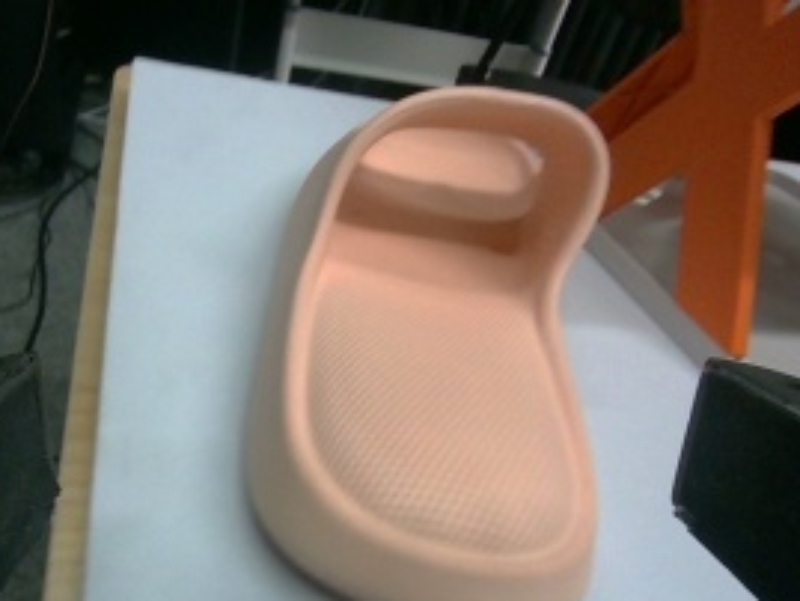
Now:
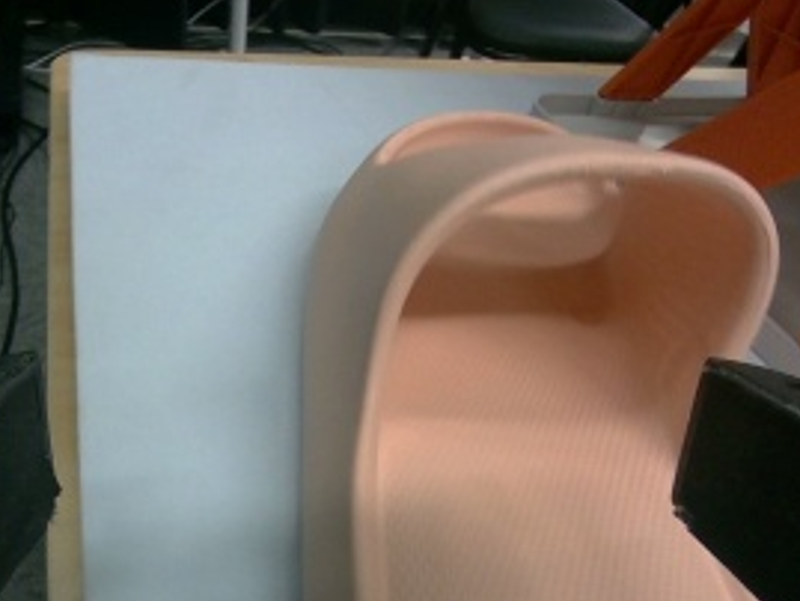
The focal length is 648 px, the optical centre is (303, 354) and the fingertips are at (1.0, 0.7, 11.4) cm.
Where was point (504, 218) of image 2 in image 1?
[442, 179]
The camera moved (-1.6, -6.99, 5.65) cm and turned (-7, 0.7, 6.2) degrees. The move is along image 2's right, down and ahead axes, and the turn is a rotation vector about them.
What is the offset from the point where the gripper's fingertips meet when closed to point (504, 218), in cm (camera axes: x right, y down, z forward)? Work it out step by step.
In image 1: (442, 179)
Lens distortion: small
Corrected for the turn = (442, 179) rotated by (7, -0.7, -6.2) degrees = (415, 77)
Shift in y = 77 - 218 = -141 px
Pixels from centre = 77 - 354 = -277 px
Depth = (focal length · move down - pixels from centre · move ahead) / shift = (648 · (-6.99) - (-277) · 5.65) / (-141) = (-4529.52 - (-1565.05)) / (-141) = -2964.47 / (-141) = 21.0 cm
Right of the camera = (x - centre x) · depth / focal length = (504 - 303) · 21.0 / 648 = 6.5 cm
Down from the camera = (y - centre y) · depth / focal length = (218 - 354) · 21.0 / 648 = -4.4 cm
From the fingertips = (right, down, depth) - fingertips = (6.5, -4.4, 21.0) - (1.0, 0.7, 11.4) = (5.5, -5.1, 9.6) cm
Between the fingers? no
